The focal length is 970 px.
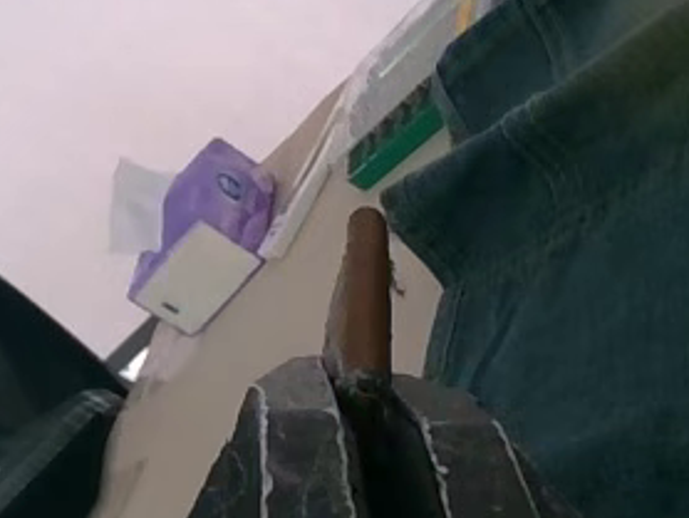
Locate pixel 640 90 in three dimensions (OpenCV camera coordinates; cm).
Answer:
(10.7, -6.0, 35.9)

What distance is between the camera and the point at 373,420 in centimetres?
8.6

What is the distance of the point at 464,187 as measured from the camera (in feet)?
1.32

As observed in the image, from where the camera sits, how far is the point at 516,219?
1.273ft

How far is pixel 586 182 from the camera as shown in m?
0.36

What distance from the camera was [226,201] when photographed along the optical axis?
0.72 metres

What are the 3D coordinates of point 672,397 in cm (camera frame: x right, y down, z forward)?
(8.8, 3.8, 26.7)

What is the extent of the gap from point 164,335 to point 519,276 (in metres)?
0.51

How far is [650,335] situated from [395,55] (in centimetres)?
38.4

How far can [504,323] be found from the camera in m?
0.36

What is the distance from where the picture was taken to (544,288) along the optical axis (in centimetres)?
35.5

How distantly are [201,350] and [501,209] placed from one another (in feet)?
1.21

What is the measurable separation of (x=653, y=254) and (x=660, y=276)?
0.01 meters

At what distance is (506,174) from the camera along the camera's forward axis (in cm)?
39.5

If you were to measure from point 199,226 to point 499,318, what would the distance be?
362 mm

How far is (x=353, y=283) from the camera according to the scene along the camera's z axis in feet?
0.29

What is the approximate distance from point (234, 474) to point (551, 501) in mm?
23

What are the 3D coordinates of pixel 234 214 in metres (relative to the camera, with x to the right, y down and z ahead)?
(-0.081, -0.031, 0.716)
